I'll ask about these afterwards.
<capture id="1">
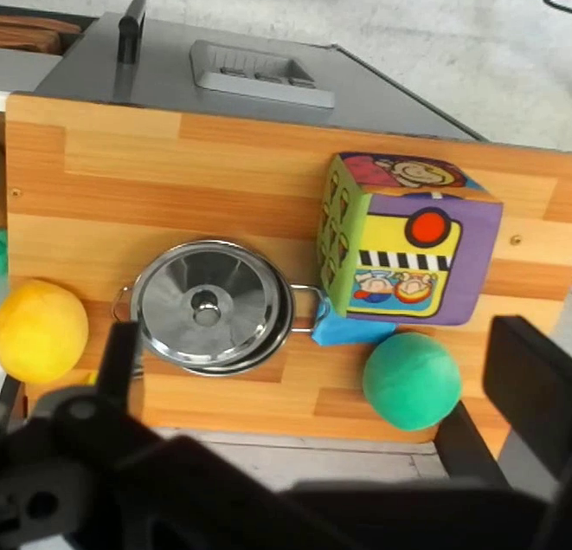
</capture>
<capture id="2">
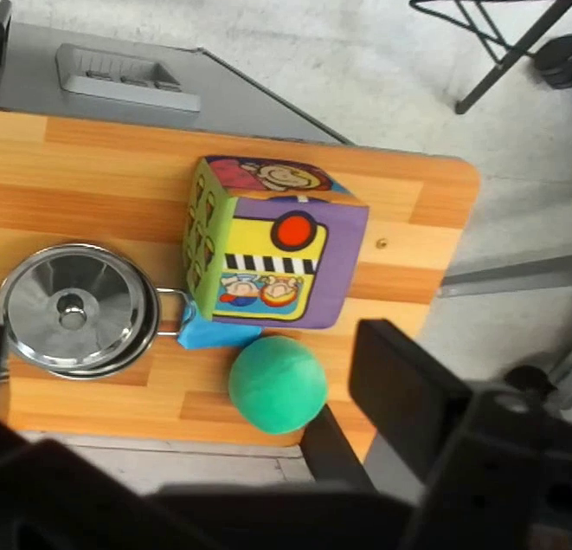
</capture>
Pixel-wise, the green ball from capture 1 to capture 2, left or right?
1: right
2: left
2
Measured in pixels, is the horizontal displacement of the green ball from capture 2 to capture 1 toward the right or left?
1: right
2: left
1
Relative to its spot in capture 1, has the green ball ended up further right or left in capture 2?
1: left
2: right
1
